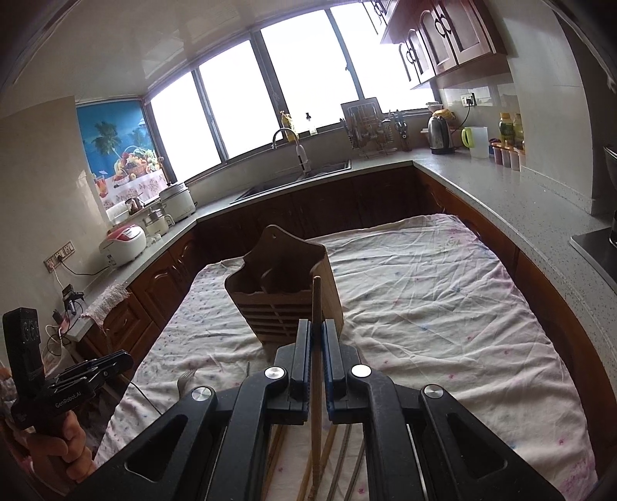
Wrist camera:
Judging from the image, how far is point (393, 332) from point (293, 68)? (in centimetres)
~209.9 centimetres
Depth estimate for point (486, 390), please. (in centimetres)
~19.8 centimetres
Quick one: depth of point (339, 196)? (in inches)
~50.7 inches
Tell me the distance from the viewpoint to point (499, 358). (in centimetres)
~22.3 centimetres
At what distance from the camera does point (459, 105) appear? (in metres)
~1.149 metres
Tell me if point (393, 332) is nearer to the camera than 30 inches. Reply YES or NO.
YES
